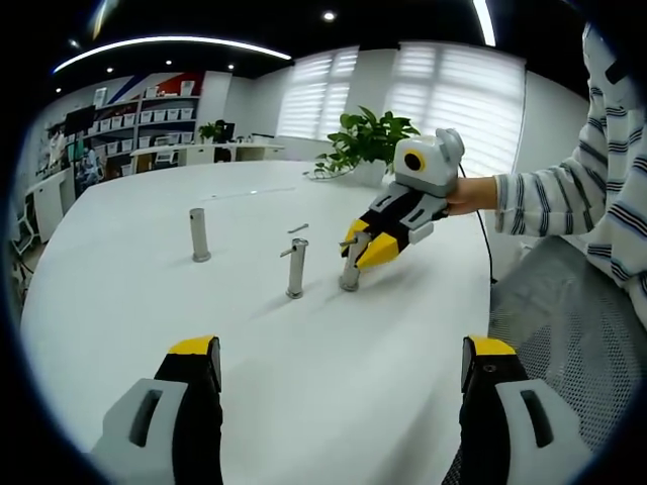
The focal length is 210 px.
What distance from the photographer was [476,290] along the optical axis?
29.9cm

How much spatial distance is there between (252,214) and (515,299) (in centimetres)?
49.0

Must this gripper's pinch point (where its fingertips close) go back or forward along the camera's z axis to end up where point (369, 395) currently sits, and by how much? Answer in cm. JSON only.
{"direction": "forward", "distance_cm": 1.8}

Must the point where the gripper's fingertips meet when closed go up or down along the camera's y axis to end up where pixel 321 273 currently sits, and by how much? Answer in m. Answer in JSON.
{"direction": "up", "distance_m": 0.026}

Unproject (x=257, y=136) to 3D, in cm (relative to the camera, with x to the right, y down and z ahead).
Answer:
(-147.0, -201.0, 333.2)

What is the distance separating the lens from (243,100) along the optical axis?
4.088m

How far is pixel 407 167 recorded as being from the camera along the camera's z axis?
0.761 ft

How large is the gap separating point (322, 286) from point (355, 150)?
28.48 inches

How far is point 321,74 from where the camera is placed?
2803mm

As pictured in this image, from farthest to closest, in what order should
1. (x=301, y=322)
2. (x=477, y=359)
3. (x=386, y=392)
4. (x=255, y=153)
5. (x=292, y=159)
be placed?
(x=292, y=159) > (x=255, y=153) > (x=301, y=322) > (x=386, y=392) > (x=477, y=359)

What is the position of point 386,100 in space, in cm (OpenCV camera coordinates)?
(63.2, -192.0, 227.5)

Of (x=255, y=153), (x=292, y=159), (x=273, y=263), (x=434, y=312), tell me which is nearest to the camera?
(x=434, y=312)

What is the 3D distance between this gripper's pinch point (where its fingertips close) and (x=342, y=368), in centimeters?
5.5

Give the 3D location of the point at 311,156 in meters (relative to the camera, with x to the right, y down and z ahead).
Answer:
(-0.435, -1.512, 3.309)

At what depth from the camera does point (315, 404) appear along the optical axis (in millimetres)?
121

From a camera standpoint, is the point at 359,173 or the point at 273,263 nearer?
the point at 273,263

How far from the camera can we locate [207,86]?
3138mm

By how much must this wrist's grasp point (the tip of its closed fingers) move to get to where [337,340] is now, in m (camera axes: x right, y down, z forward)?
(-0.004, 0.024, 0.064)

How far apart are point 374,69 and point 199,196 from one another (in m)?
3.090

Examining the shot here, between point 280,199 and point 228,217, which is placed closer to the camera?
point 228,217

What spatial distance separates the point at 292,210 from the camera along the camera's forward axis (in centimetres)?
45.0

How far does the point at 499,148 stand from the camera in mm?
1628

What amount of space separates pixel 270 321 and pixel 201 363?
0.377 feet

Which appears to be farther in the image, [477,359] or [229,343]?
[229,343]

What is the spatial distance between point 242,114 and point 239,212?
554.8 cm

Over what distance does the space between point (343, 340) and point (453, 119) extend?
2.611 m

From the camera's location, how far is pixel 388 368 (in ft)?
0.522
